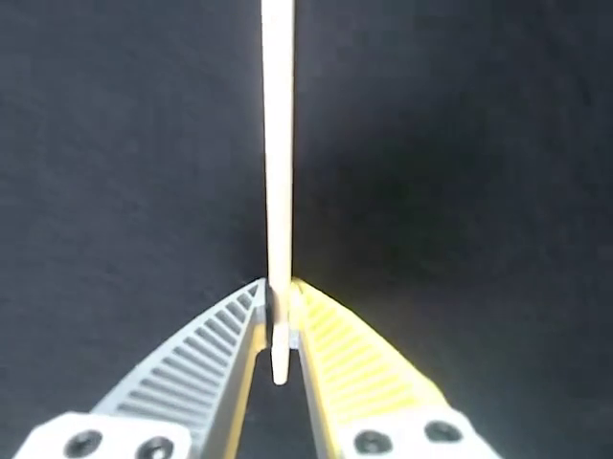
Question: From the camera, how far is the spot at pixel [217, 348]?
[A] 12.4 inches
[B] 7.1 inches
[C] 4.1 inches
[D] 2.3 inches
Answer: [C]

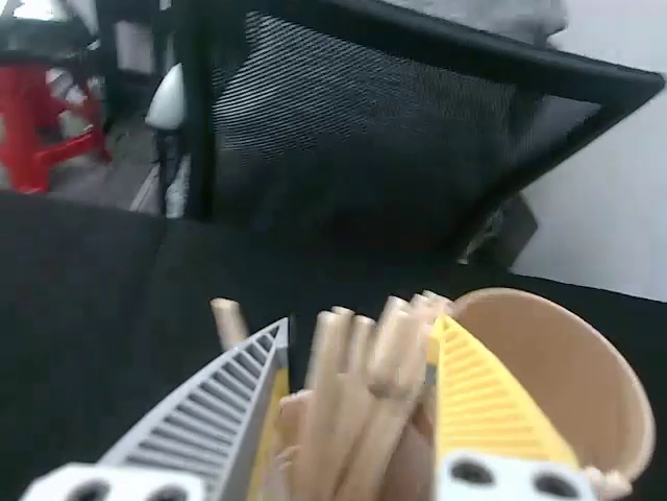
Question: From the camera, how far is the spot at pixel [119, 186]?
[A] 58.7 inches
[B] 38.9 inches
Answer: [A]

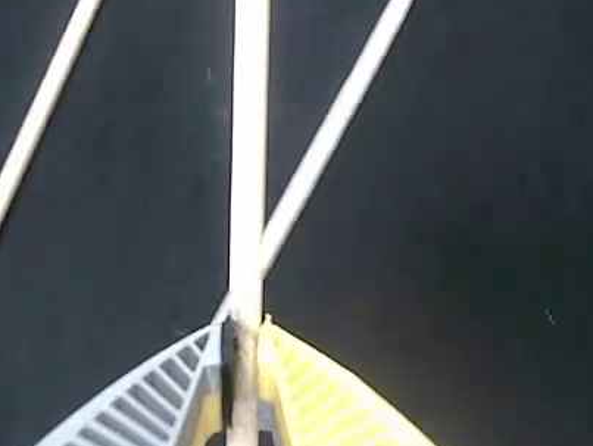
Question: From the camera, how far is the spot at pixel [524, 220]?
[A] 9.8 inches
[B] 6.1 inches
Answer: [A]

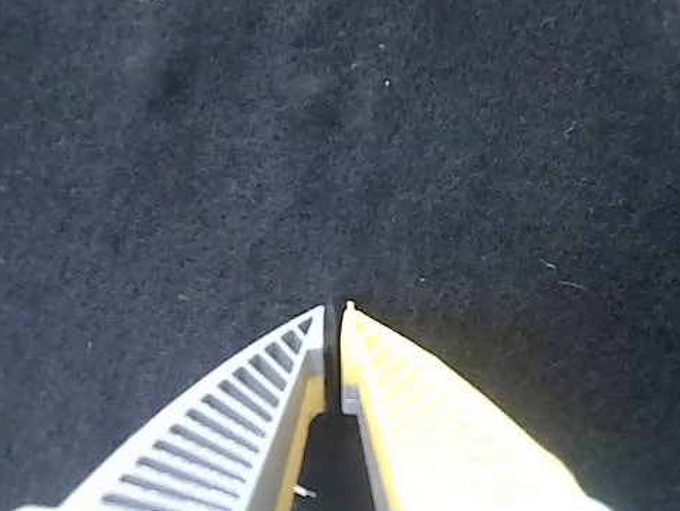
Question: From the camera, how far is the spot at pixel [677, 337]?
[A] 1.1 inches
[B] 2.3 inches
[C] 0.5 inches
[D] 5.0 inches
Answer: [D]

